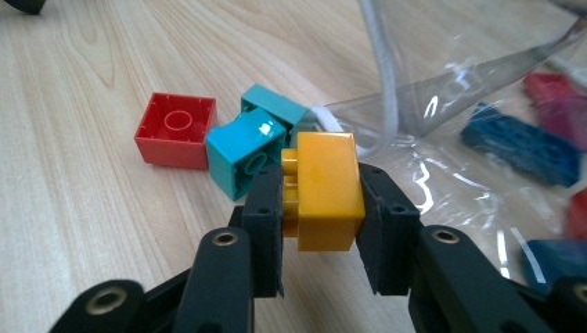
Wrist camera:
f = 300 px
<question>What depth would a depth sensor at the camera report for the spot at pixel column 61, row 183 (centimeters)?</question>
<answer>About 14 cm.</answer>
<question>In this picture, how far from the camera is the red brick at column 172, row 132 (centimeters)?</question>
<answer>About 14 cm.</answer>
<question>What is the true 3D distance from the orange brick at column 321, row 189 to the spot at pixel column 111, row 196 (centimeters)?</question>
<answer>About 11 cm.</answer>
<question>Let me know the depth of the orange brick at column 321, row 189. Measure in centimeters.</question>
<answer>About 9 cm.</answer>
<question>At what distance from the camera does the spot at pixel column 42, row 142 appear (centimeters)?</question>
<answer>About 15 cm.</answer>
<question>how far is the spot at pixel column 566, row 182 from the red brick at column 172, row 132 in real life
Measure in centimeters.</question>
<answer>About 22 cm.</answer>
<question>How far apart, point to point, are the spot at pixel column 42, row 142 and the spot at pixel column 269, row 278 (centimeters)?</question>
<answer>About 15 cm.</answer>
